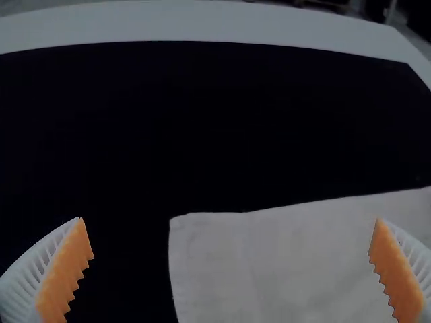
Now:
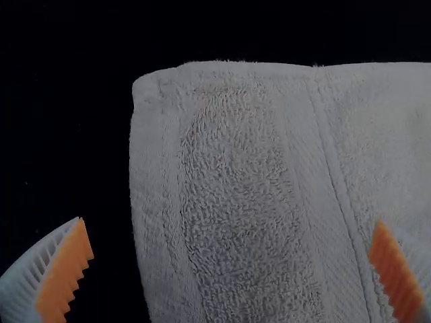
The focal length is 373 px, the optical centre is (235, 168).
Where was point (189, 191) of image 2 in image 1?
[190, 257]
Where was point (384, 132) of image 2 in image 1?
[275, 237]
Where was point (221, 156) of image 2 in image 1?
[202, 246]
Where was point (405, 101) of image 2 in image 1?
[291, 223]
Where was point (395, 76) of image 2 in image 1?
[288, 212]
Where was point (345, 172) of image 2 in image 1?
[252, 252]
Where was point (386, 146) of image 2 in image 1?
[275, 243]
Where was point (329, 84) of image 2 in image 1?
[249, 219]
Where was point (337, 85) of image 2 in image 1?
[253, 220]
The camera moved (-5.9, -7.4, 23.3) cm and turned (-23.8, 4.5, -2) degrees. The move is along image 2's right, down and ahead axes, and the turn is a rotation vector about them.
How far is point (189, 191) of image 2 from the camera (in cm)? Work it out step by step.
Match in image 1: (190, 257)
Lens distortion: small
Corrected for the turn = (190, 257) rotated by (23.8, -4.5, 2) degrees = (160, 98)
Shift in y = 98 - 191 = -93 px
Pixels from centre = 98 - 168 = -70 px
Depth = (focal length * move down - pixels from centre * move ahead) / shift = (373 * (-7.4) - (-70) * 23.3) / (-93) = (-2760.2 - (-1631)) / (-93) = -1129.2 / (-93) = 12.1 cm
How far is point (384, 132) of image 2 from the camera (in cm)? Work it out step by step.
Match in image 1: (275, 237)
Lens distortion: too large to triangulate
Depth by eye: about 16.3 cm
